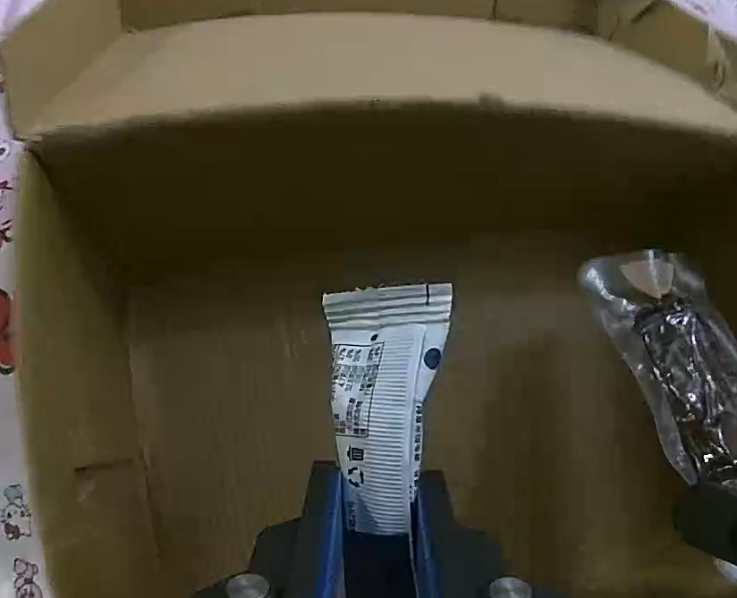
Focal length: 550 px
slim white sachet visible: yes
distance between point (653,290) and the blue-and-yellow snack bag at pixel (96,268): not visible
